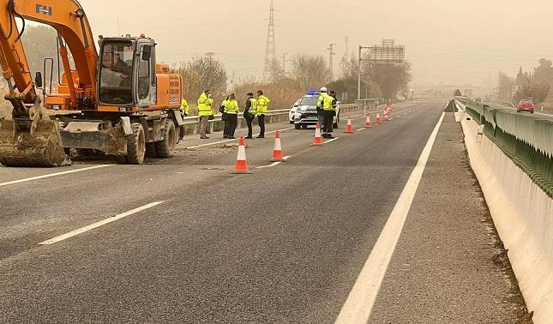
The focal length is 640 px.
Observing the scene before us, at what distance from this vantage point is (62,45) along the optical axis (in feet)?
48.9

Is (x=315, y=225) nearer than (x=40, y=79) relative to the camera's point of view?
Yes

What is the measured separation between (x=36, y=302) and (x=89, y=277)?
0.69 meters

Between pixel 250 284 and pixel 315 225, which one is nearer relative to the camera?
pixel 250 284

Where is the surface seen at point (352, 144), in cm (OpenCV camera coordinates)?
(255, -59, 2154)

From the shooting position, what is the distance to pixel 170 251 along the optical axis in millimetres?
6275

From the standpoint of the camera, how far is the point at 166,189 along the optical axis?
10.5 m

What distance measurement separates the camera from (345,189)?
10.7 m

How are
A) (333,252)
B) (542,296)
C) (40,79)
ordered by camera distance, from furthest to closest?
(40,79), (333,252), (542,296)

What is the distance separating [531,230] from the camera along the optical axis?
5464 millimetres

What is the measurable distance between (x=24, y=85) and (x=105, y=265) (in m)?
8.18

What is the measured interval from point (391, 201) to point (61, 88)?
30.7 ft

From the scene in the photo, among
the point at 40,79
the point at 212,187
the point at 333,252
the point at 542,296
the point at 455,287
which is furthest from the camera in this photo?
the point at 40,79

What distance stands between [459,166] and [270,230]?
27.8ft

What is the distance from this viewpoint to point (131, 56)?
49.1 ft

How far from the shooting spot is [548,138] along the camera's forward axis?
573cm

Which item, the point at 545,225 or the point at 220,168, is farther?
the point at 220,168

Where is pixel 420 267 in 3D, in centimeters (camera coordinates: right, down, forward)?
(130, 95, 581)

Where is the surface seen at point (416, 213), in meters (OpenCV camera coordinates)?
(1.86, 0.68, 8.59)

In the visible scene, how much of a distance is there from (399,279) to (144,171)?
8.62m

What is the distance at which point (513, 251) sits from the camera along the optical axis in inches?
228

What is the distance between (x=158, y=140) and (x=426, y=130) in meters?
18.5

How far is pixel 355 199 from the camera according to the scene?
9.66 m
